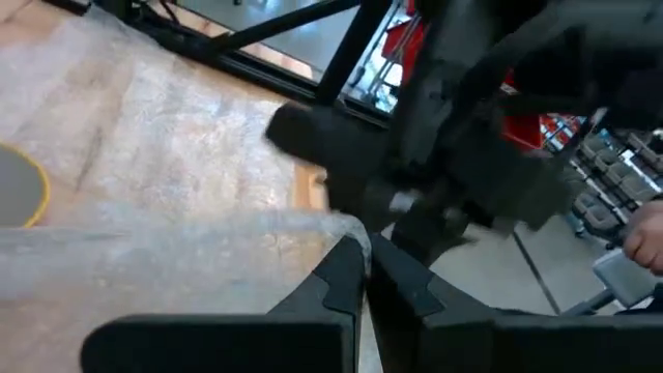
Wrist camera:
Q: I want the depth gap: how far behind the surface at (365,257) is the surface at (109,299), in cm? No need to be exact. Format: JSON
A: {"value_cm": 17}
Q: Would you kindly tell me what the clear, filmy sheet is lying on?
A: The filmy sheet is lying on a light wooden surface.
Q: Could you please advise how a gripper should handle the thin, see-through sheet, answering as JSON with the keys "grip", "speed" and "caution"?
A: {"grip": "pinch the edge gently but firmly", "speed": "slow and smooth", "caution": "avoid pulling hard, as it may tear or snag"}
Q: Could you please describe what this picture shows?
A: A black gripper holds the edge of a translucent sheet over a light wooden surface, with blurry dark machinery, a black frame and part of a person's hand further back.
Q: Give the depth of the table seen at (171,171) relative to the camera. Give it in cm. No need to be exact. Format: JSON
A: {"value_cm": 38}
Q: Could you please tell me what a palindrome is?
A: A palindrome is a word or phrase that reads the same forwards and backwards, such as "level".
